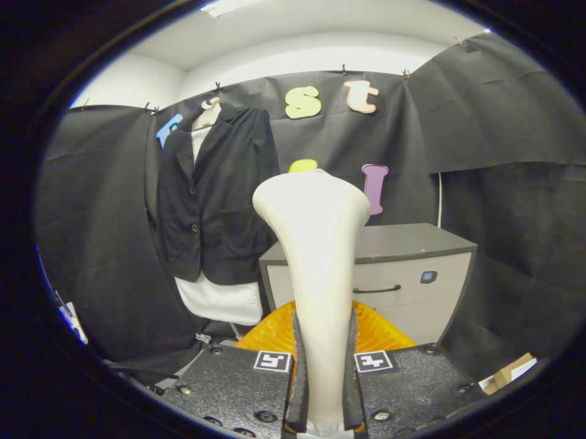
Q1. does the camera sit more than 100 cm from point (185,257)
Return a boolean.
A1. False

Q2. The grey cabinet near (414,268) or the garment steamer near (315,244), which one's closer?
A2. The garment steamer

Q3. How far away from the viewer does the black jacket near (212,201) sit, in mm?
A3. 532 mm

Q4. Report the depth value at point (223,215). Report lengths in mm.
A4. 527 mm

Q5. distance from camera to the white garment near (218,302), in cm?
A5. 53.9 cm

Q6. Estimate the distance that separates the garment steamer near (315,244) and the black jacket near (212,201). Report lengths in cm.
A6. 48.4 cm

